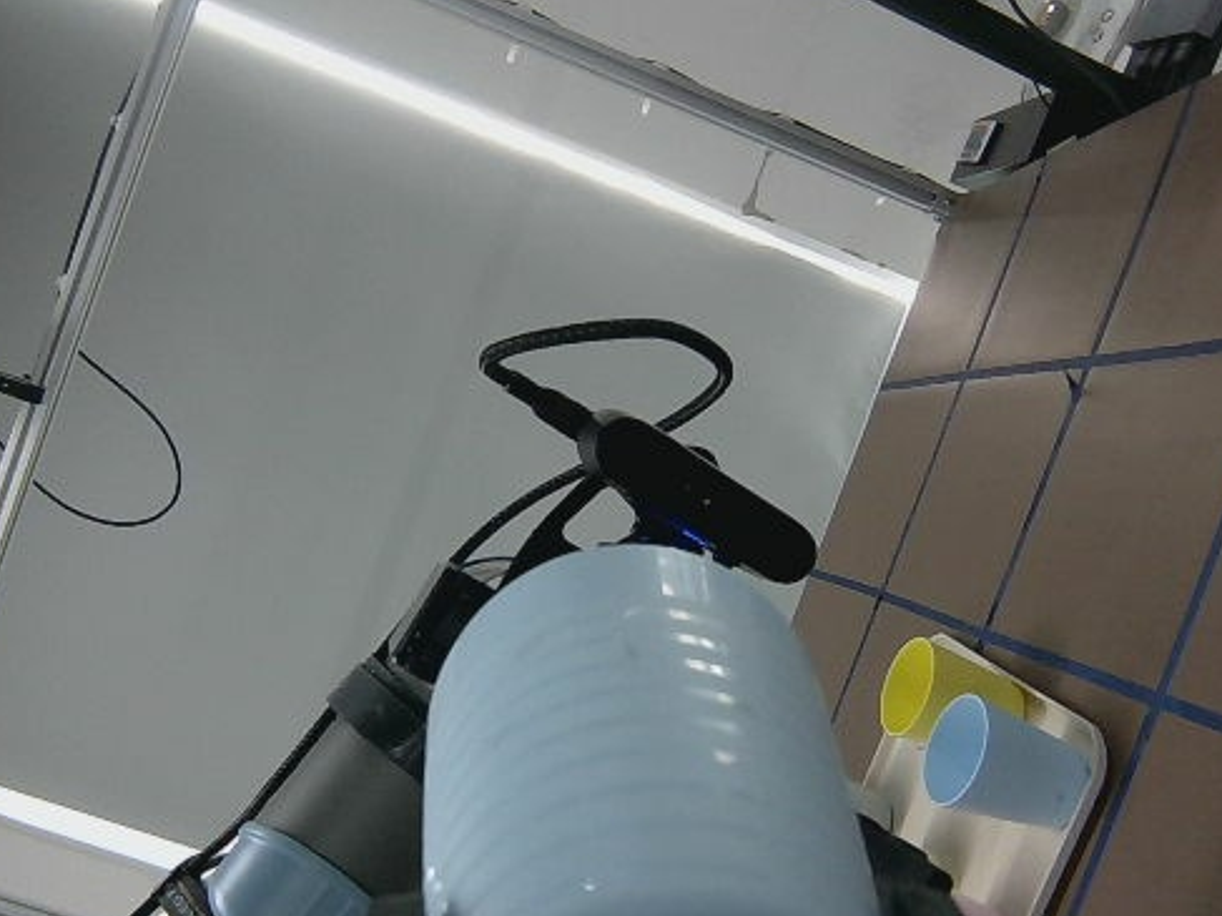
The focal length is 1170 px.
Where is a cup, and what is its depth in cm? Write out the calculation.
Pixel: (929, 673)
Endpoints: (884, 688), (1020, 688)
Size in the image = 1020 - 884 = 136 px
True size ≈ 9.7 cm
Depth = focal length * true size / size in the image = 1170 * 9.7 / 136 = 83.4 cm
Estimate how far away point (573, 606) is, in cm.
17.9
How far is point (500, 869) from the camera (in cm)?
14.1
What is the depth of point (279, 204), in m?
2.153
